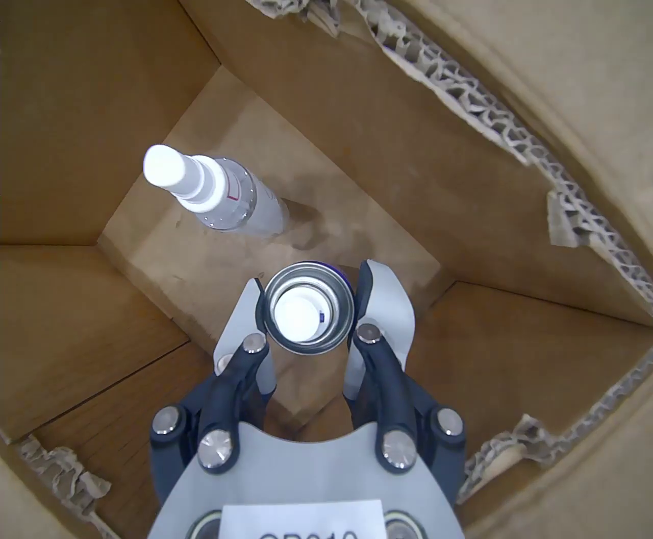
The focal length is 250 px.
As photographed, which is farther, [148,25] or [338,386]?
[338,386]

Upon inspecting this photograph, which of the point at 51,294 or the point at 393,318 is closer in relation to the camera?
the point at 393,318

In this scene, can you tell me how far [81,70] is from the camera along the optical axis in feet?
0.47

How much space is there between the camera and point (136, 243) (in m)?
0.26

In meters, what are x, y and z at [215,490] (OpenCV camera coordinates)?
(-0.023, 0.051, 0.057)

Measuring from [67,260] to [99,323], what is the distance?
0.256ft

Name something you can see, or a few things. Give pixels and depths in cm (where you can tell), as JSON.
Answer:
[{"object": "can", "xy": [310, 314]}, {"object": "bottle", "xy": [219, 196], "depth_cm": 11.9}]

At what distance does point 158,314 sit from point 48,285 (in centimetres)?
9.1

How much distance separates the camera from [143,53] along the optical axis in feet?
0.55

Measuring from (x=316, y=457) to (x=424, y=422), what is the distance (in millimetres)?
35

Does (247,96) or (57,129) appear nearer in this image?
(57,129)

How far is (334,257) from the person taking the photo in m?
0.24

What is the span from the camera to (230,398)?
0.07 meters

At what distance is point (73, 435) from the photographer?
13.8 centimetres

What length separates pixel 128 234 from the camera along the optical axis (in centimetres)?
25.9

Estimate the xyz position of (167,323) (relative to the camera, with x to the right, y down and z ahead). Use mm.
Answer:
(-151, 54, 259)

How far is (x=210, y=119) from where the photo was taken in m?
0.24

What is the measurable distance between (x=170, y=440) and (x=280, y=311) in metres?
0.06
